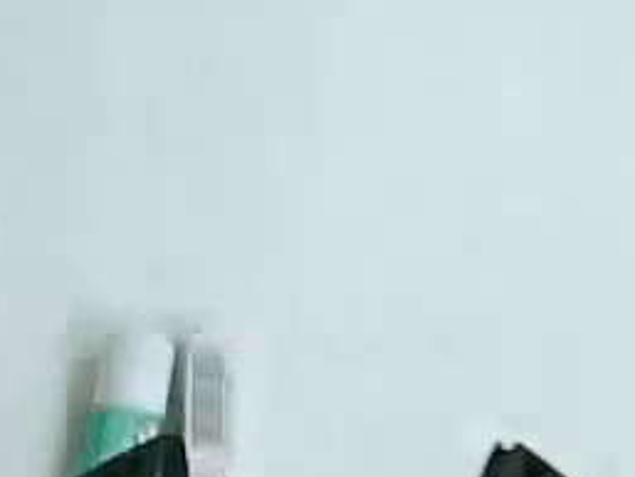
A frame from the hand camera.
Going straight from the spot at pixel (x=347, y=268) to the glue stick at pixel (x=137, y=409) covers 9 cm.
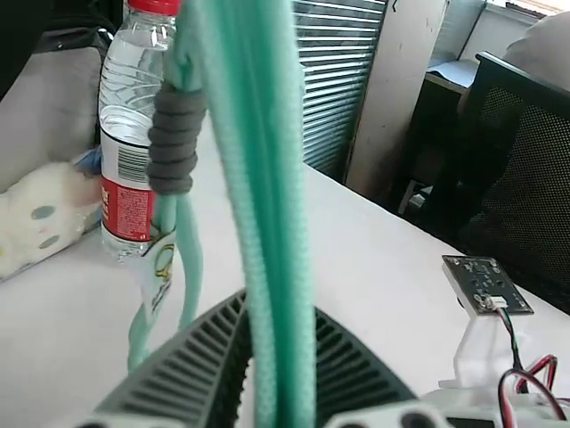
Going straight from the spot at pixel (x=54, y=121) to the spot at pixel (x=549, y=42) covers 81 cm.
